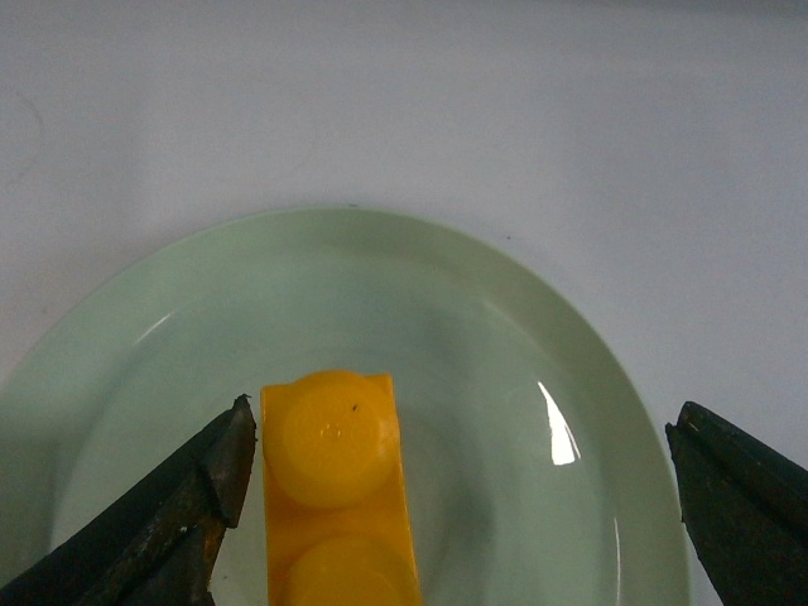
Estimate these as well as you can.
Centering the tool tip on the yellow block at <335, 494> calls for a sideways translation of 2.3 centimeters left.
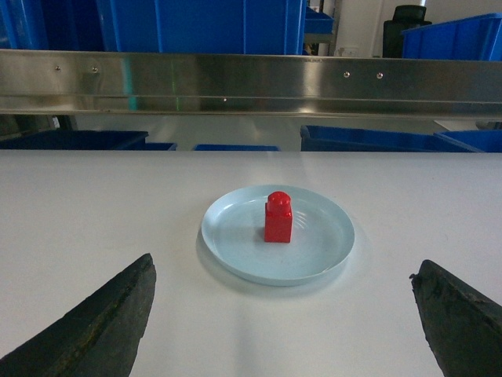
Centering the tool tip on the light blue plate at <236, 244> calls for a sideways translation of 3.4 centimeters left.
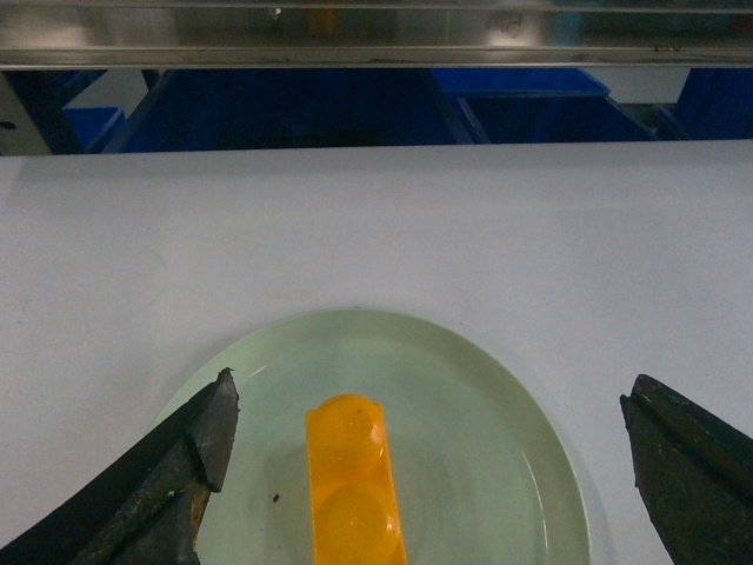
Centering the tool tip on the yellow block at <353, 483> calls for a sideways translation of 2.0 centimeters left.
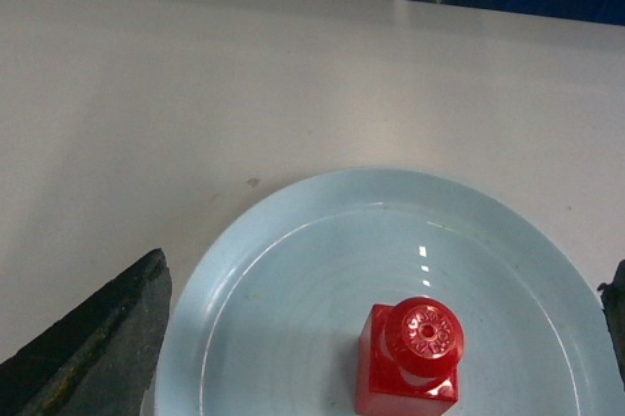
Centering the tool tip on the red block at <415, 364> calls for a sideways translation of 1.4 centimeters right.
